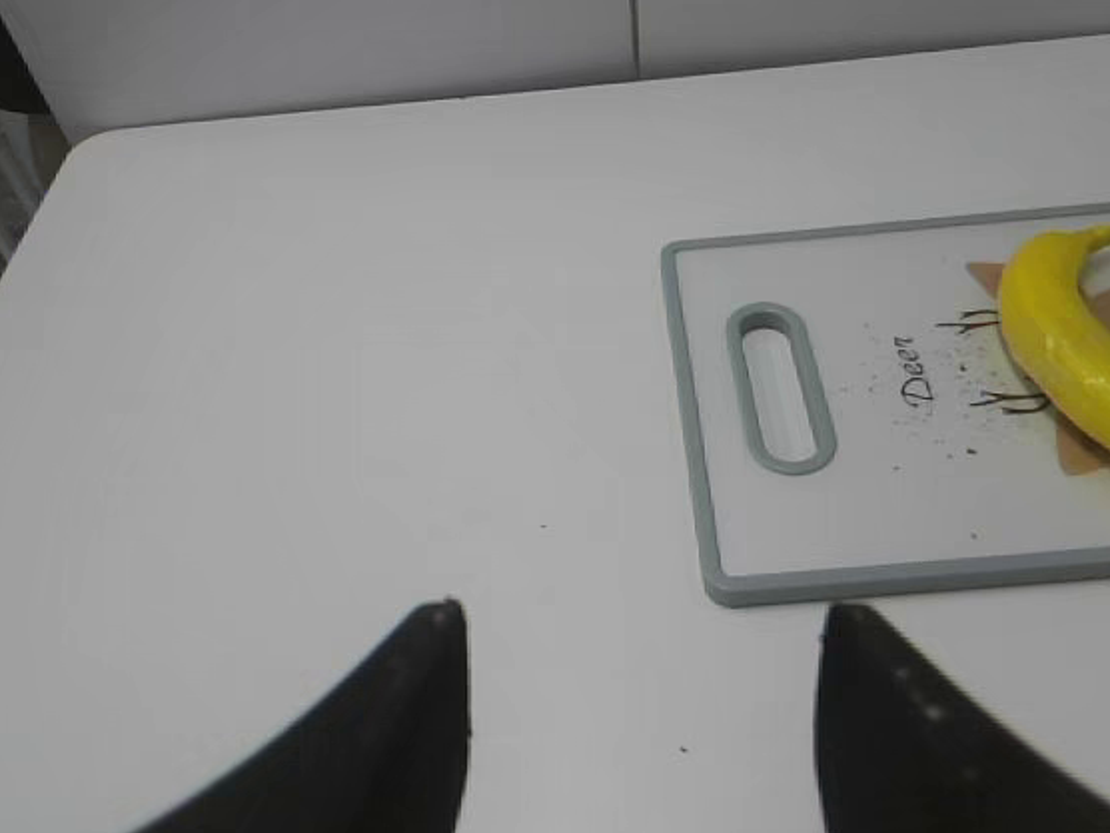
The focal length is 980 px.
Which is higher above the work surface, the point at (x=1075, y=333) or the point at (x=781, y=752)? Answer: It's the point at (x=1075, y=333).
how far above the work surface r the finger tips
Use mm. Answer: The drop is 237 millimetres.
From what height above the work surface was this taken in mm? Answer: The camera is at 348 millimetres.
